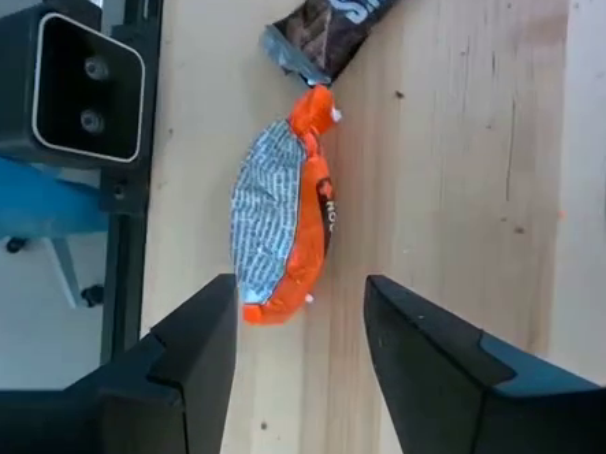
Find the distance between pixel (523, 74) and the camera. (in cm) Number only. 12.9
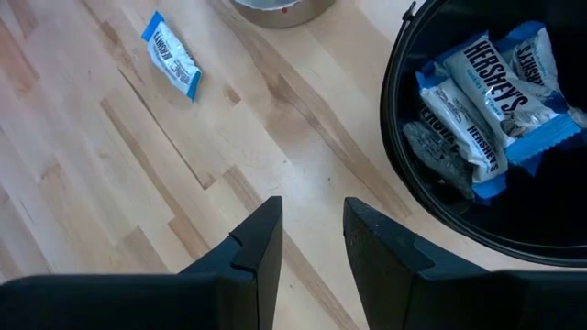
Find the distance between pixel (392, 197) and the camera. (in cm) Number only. 25.5
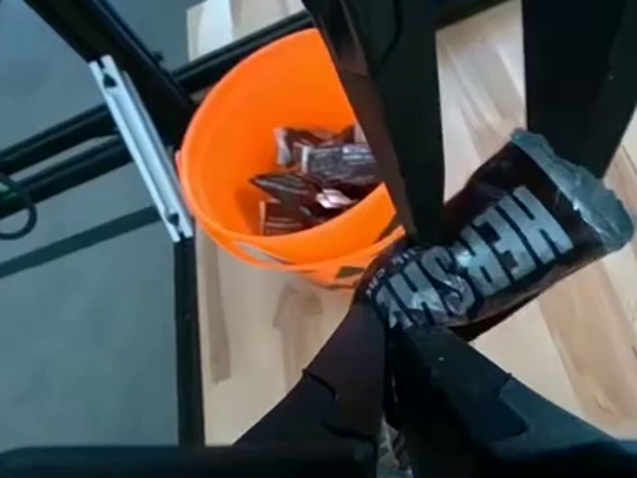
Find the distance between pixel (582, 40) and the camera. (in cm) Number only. 9.5
